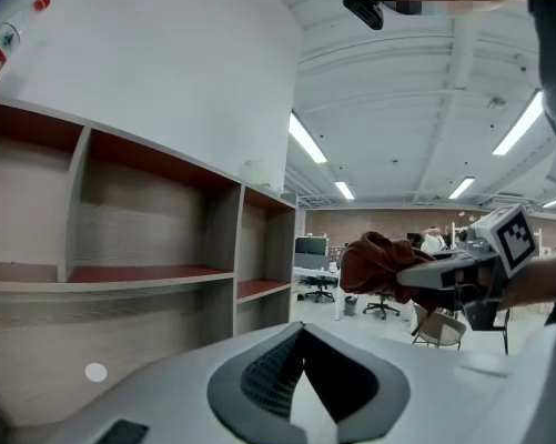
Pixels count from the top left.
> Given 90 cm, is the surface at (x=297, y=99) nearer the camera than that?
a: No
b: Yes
a: No
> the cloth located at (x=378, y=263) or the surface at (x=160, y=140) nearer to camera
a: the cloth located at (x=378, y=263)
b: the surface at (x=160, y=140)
a: the cloth located at (x=378, y=263)
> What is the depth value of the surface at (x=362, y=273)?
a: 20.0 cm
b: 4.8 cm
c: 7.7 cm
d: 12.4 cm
a: 20.0 cm
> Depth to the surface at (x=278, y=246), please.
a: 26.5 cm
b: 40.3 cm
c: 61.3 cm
c: 61.3 cm
